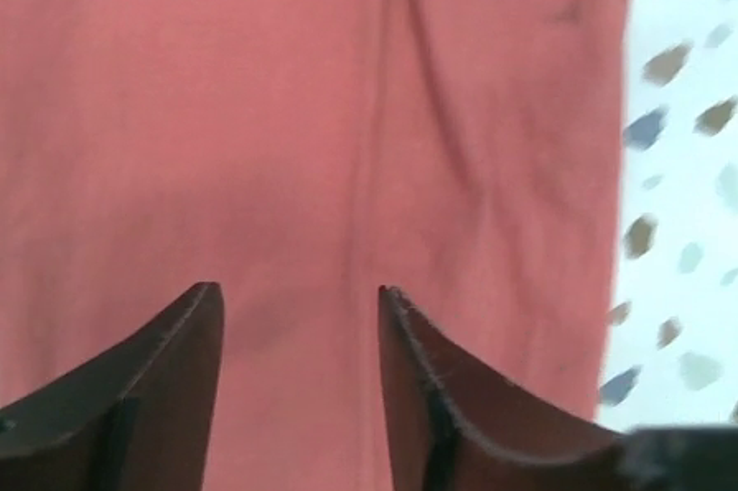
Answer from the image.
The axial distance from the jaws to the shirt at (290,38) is 10.5 cm.
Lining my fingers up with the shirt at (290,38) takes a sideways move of 0.6 cm left.
